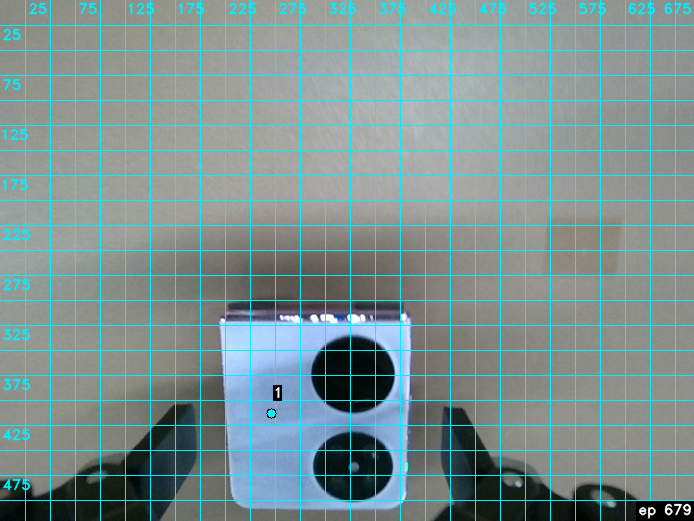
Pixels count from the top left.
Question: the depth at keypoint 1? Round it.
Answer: 14cm

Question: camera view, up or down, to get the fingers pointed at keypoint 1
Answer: Up

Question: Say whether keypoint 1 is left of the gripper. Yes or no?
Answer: Yes

